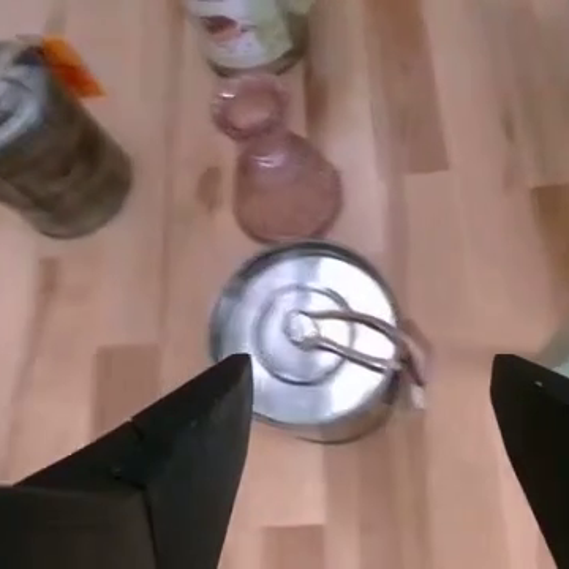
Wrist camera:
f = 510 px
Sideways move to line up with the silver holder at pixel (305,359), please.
Left by 19 millimetres
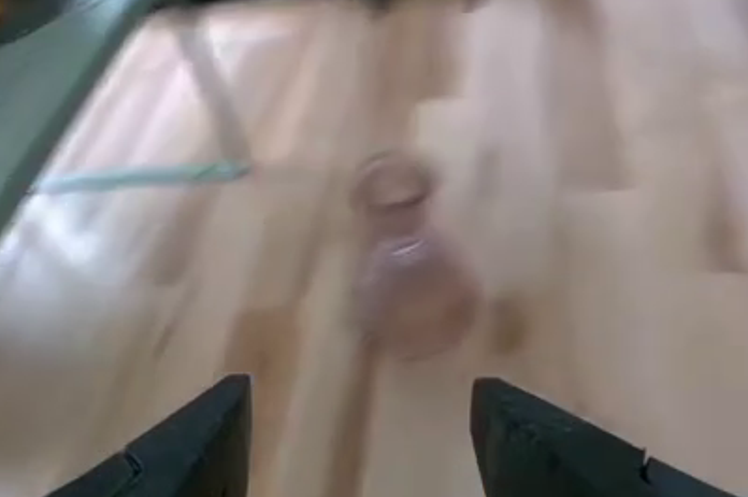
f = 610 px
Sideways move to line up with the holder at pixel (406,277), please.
Right by 40 millimetres
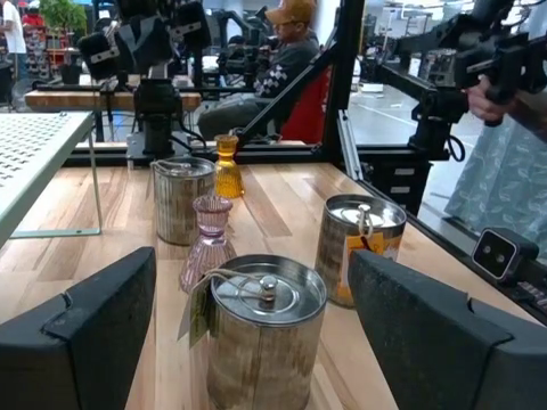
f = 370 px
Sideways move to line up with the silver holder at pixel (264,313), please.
Right by 17 millimetres
